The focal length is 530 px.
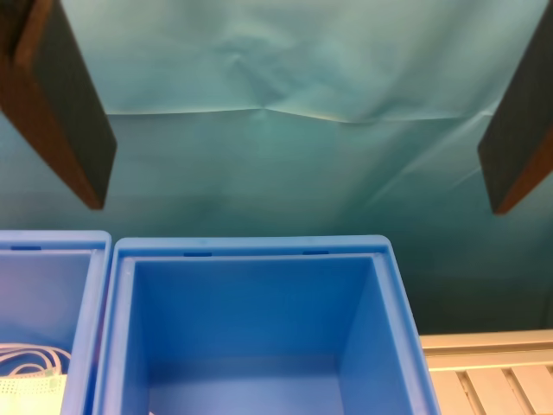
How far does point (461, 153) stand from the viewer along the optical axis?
46.2 centimetres

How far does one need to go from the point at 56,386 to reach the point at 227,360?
0.110m

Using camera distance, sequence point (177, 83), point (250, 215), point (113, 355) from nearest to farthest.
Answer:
point (113, 355)
point (177, 83)
point (250, 215)

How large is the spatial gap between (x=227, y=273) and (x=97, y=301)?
7.2cm

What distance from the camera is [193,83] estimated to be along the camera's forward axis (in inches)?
15.29

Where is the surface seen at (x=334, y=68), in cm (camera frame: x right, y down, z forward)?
(4.1, -10.1, 39.2)

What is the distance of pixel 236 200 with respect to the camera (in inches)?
18.62

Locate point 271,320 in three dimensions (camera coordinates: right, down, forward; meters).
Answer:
(-0.005, 0.073, 0.341)

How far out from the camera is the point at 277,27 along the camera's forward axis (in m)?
0.362

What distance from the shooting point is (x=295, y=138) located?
1.429 ft

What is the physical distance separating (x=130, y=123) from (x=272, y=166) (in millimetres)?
120

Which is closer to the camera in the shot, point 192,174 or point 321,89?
point 321,89

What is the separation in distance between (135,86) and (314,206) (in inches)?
7.50

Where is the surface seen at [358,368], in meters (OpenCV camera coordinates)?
(0.049, 0.101, 0.333)

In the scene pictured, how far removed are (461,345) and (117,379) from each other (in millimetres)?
305

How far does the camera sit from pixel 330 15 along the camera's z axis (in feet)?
1.182

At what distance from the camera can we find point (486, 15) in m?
0.376

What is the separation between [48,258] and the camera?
0.927 ft

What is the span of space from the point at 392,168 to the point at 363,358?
0.647ft

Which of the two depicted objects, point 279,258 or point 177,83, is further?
point 177,83

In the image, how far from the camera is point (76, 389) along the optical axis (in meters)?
0.232

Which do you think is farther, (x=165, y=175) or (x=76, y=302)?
(x=165, y=175)

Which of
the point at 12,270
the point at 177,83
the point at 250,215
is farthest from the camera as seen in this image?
the point at 250,215
